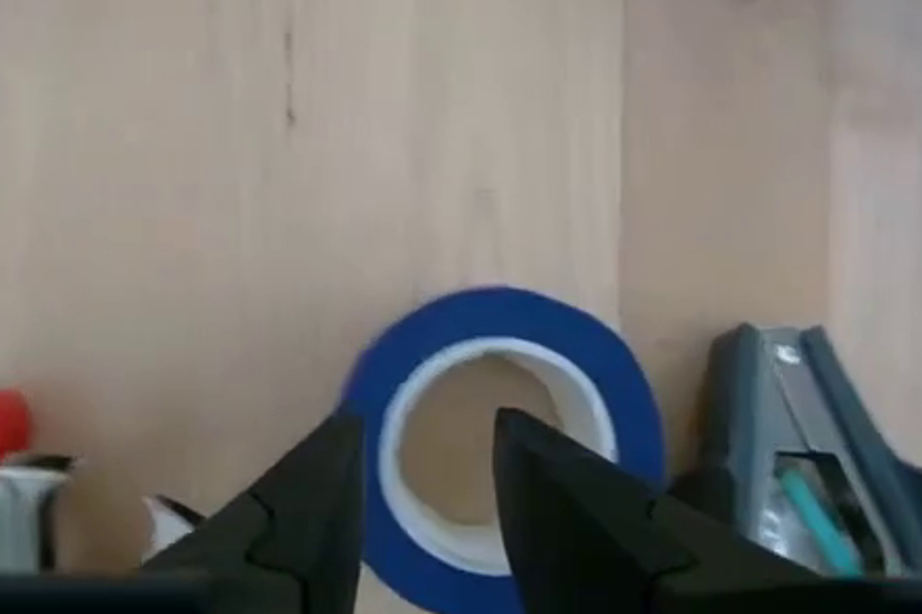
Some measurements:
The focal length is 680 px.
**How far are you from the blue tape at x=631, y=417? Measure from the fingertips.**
Around 0.04 m.

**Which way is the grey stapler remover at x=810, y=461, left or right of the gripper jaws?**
Right.

